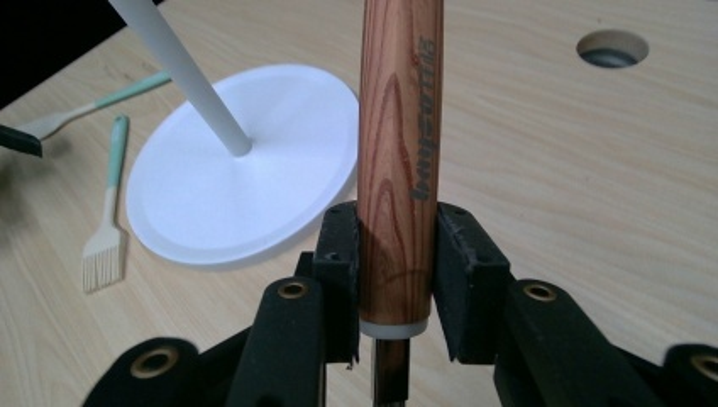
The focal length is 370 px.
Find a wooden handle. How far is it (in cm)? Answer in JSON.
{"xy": [400, 99], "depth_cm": 8.7}
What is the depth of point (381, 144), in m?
0.089
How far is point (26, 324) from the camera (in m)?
0.268
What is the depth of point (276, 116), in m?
0.312
